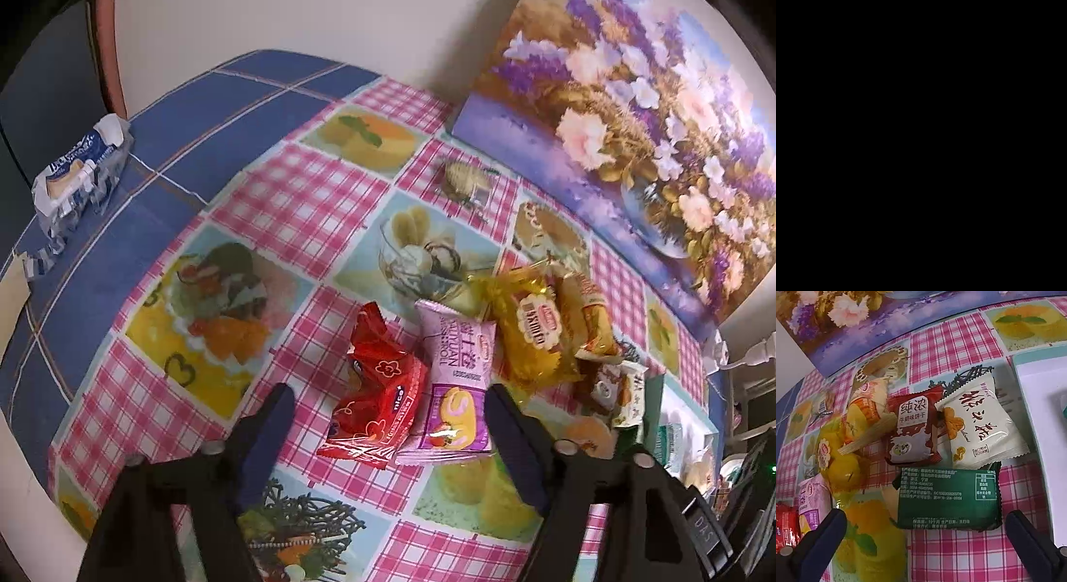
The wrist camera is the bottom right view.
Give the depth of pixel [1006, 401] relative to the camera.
0.172 m
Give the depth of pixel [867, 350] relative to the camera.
0.345 m
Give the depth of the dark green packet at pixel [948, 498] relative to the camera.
0.120 m
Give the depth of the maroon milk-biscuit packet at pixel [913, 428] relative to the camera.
0.177 m
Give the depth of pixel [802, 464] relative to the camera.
0.301 m
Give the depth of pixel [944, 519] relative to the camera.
0.114 m
